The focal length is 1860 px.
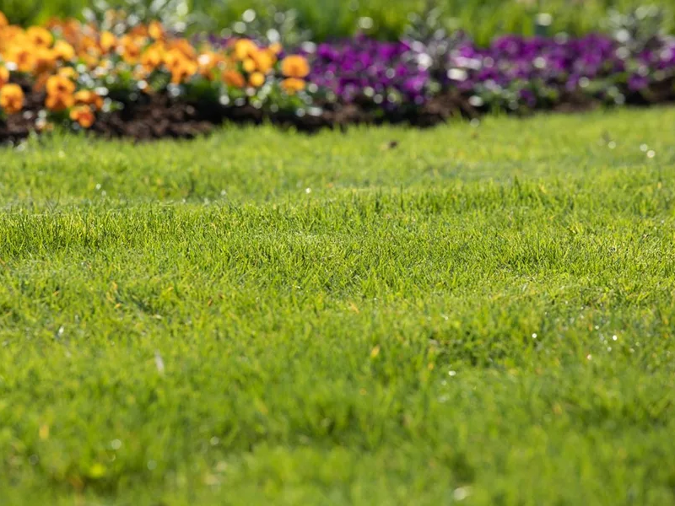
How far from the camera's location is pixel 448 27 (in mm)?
17826

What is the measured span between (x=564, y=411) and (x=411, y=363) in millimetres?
750

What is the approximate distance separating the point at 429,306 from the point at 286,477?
6.66ft

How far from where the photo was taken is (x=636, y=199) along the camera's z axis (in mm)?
9432

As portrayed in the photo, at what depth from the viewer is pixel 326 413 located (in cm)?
550

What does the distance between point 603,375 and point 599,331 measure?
23.7 inches

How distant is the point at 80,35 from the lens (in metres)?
14.4

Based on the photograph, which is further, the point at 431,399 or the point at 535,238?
the point at 535,238

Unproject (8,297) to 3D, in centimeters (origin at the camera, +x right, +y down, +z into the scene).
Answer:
(-121, 16, 683)

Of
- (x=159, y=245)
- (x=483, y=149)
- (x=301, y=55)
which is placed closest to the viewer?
(x=159, y=245)

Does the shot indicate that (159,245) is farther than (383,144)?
No

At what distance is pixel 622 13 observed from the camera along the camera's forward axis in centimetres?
2013

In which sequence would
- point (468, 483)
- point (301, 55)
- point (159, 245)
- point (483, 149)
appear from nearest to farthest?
point (468, 483) → point (159, 245) → point (483, 149) → point (301, 55)

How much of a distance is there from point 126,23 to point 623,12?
7262 millimetres

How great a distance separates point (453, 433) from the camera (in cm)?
530

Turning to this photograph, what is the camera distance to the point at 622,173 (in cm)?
1031

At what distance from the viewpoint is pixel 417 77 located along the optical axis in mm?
14649

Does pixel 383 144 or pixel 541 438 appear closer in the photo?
pixel 541 438

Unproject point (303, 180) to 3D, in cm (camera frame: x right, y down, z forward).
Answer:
(-19, -40, 1017)

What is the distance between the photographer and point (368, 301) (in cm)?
701

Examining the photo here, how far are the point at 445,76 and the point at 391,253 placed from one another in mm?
7373

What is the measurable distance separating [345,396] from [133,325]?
4.11 feet

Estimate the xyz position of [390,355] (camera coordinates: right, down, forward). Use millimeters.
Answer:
(174, 338, 6139)
